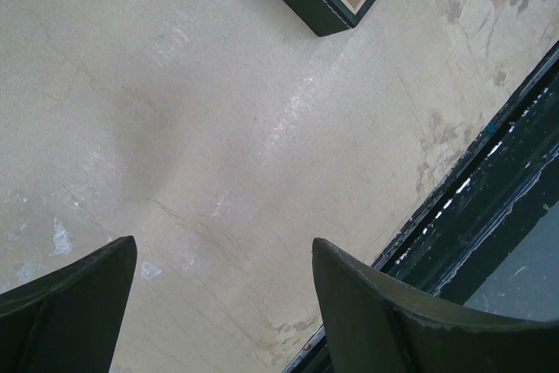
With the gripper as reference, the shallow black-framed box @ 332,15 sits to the right.
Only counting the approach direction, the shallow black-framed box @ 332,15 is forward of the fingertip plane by 14.4 cm.
